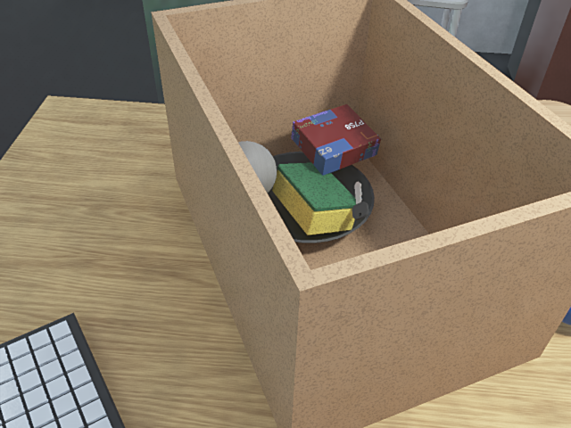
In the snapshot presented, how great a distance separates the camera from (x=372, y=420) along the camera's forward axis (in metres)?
0.486

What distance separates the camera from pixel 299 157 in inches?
28.18

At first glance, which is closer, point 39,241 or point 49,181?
point 39,241

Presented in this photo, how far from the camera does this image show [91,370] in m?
0.508

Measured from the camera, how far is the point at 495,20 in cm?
258.7

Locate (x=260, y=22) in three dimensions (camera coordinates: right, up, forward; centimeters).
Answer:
(-2.7, 20.6, 60.9)

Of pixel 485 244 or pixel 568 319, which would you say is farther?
pixel 568 319

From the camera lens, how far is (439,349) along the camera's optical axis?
1.448 feet

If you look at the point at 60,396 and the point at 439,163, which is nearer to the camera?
the point at 60,396

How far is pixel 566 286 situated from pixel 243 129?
40.1cm

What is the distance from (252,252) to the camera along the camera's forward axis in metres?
0.409

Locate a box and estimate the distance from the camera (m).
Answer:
[335,139], 0.644 m

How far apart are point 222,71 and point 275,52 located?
64mm

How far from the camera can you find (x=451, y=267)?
0.364 m

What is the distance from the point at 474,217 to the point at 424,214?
0.094 meters

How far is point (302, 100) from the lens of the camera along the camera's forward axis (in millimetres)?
700

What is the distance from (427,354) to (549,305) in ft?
0.381

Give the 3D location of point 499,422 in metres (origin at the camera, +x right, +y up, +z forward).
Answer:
(0.187, -0.182, 0.495)
